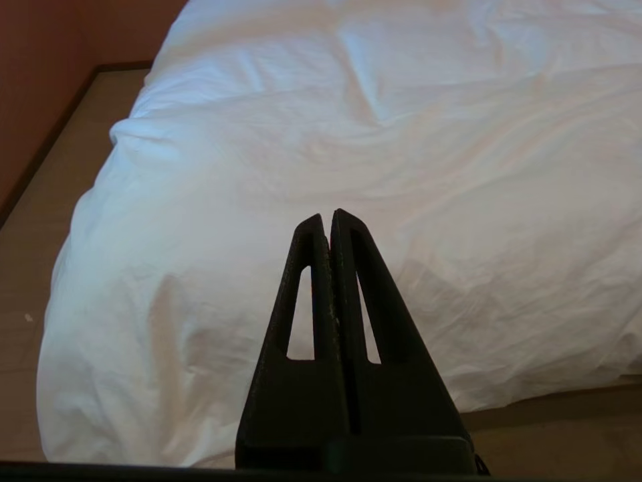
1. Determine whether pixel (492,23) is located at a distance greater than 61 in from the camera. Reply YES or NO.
NO
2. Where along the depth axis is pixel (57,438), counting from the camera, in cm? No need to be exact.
About 49 cm
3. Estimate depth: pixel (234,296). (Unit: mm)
About 443 mm
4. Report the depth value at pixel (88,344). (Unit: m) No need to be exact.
About 0.46 m
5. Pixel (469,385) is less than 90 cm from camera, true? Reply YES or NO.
YES
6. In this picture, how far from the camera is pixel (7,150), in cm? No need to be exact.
About 147 cm
